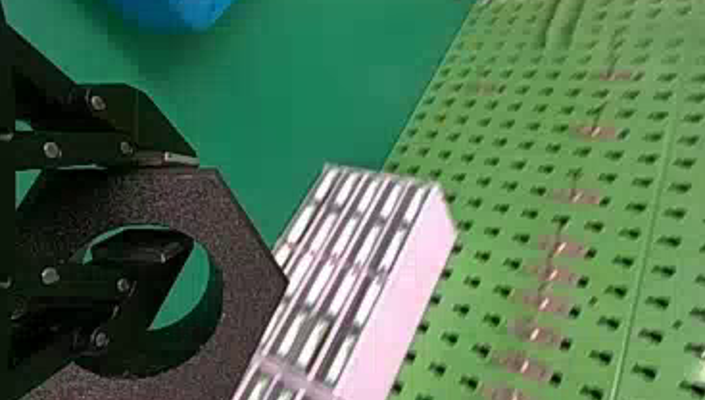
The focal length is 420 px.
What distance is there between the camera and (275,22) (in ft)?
1.98

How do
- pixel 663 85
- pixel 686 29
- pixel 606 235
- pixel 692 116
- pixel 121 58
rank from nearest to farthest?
1. pixel 121 58
2. pixel 606 235
3. pixel 692 116
4. pixel 663 85
5. pixel 686 29

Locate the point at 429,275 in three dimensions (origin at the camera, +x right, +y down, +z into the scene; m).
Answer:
(0.123, 0.122, 0.661)

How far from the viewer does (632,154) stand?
68.9 cm

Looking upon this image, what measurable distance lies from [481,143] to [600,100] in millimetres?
233

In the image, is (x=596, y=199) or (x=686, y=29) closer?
(x=596, y=199)

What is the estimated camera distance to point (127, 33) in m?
0.45

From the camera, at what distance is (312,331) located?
1.815ft

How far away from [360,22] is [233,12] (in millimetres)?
277

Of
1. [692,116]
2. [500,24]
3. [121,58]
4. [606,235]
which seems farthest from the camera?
[500,24]

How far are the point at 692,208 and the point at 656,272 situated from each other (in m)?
0.12

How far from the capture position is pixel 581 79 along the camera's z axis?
83.0 cm

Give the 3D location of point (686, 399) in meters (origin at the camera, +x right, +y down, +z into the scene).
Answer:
(0.401, 0.239, 0.478)

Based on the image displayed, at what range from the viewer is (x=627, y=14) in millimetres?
883

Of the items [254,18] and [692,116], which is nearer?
[254,18]

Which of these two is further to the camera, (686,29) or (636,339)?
(686,29)

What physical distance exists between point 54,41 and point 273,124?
0.29m

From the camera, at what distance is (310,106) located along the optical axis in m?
0.69

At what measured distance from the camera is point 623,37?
0.85 metres

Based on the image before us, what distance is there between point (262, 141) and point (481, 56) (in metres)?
0.62

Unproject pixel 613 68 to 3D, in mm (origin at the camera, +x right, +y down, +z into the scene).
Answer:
(521, -263, 812)

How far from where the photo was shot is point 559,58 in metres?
0.88

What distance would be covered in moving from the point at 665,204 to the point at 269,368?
2.075 feet
